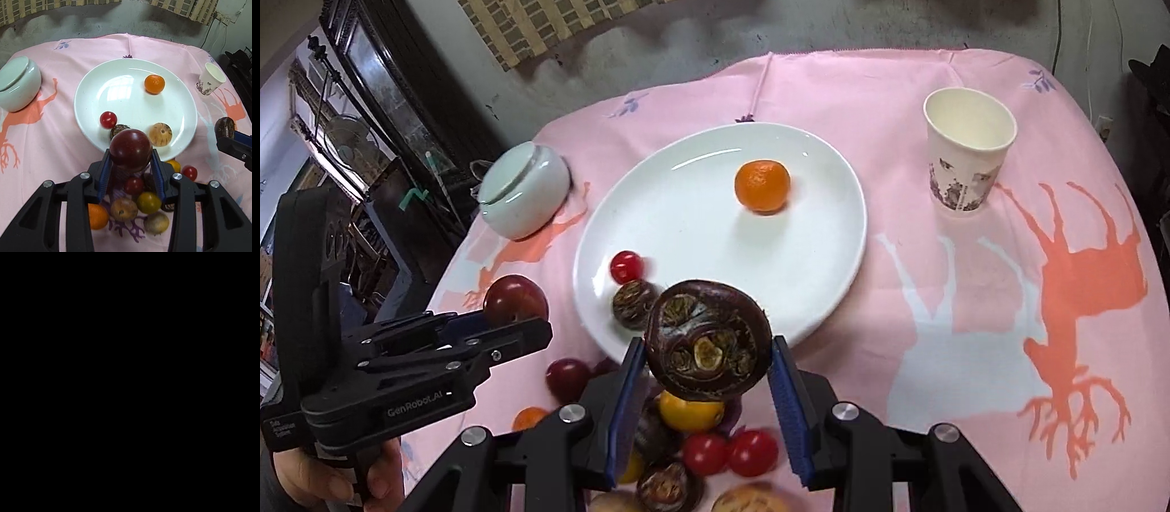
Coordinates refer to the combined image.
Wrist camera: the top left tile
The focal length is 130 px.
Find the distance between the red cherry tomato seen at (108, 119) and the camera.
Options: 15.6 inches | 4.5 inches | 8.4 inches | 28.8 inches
8.4 inches

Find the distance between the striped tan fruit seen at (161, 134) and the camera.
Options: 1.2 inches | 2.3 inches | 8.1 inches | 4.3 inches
8.1 inches

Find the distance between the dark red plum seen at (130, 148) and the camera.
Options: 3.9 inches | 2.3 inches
3.9 inches

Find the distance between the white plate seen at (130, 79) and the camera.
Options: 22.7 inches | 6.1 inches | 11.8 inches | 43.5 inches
11.8 inches

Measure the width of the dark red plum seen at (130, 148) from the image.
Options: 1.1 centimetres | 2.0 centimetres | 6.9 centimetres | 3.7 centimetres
3.7 centimetres

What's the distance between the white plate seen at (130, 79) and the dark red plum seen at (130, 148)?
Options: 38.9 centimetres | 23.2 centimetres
23.2 centimetres

